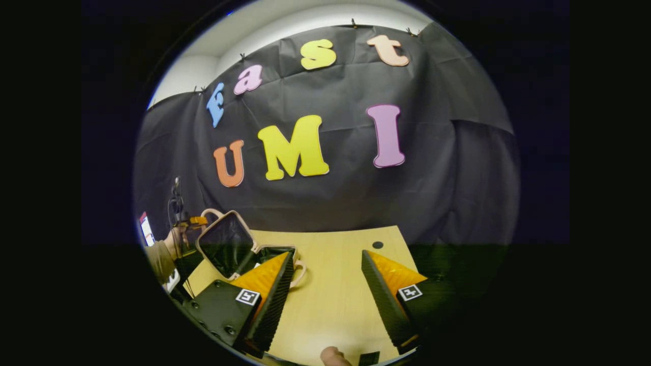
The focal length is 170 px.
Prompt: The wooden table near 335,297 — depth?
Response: 50.7 centimeters.

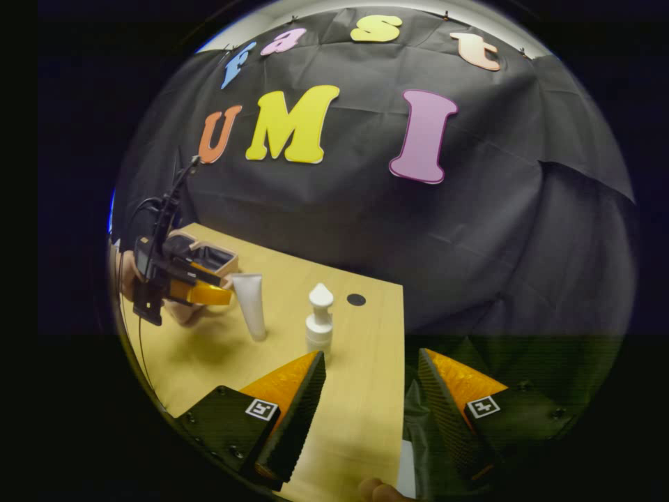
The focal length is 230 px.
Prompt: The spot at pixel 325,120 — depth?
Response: 62.6 centimeters.

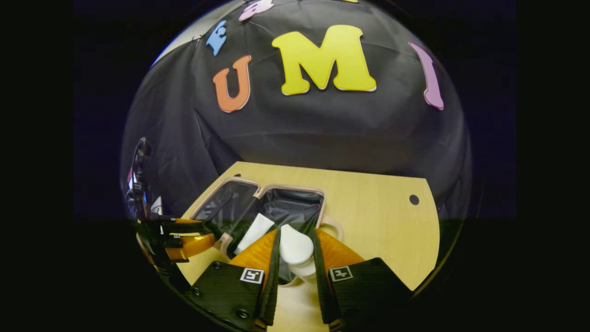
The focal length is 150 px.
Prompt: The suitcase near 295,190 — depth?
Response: 45.3 centimeters.

